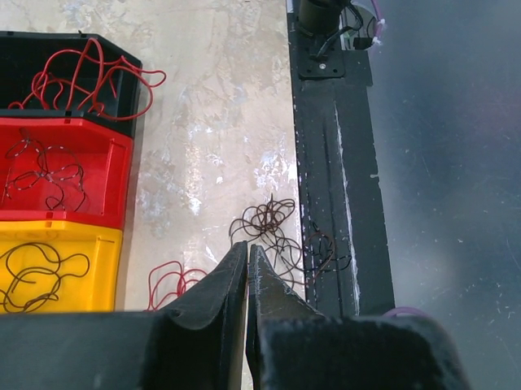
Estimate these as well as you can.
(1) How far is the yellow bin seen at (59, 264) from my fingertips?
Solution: 345 millimeters
